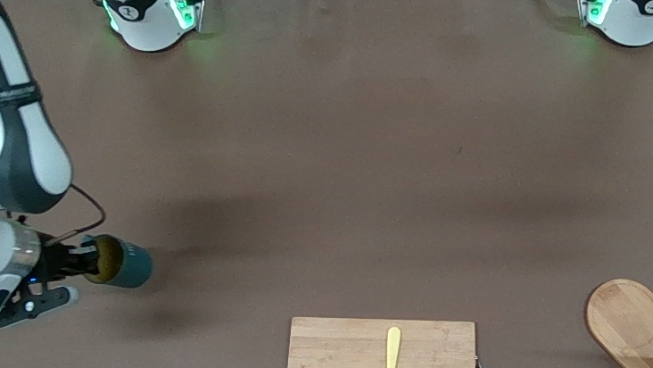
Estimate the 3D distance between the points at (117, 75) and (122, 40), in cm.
7.7
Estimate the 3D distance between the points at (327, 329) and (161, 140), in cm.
53.5
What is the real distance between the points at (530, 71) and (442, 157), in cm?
28.2
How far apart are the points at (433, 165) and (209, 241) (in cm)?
46.5
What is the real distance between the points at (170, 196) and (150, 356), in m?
0.314
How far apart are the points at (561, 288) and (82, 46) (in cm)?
113.5
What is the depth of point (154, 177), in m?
1.185
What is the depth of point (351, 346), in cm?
104.3
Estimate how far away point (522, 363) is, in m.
1.040
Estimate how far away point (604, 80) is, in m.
1.247
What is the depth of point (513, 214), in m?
1.145
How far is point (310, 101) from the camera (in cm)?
124.1
